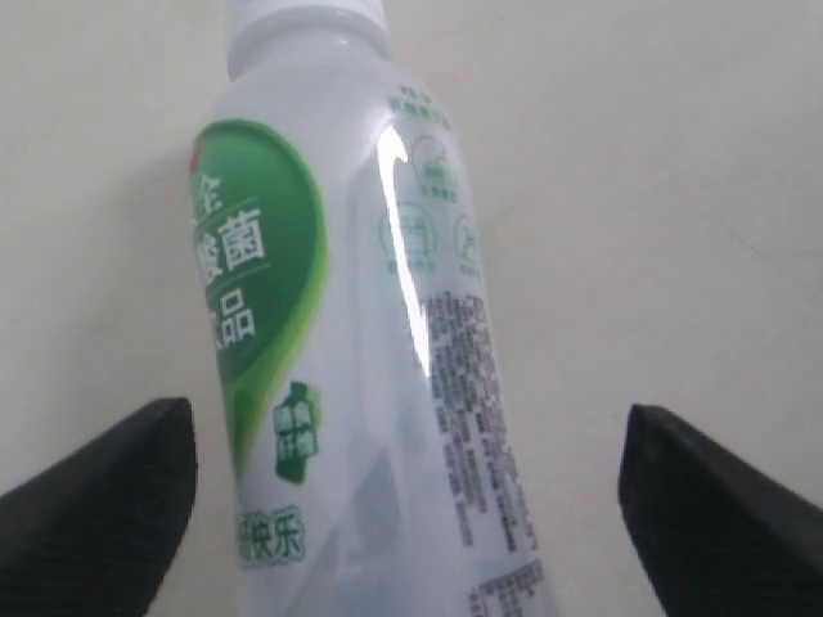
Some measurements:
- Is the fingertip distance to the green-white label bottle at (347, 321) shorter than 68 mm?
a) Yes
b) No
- a
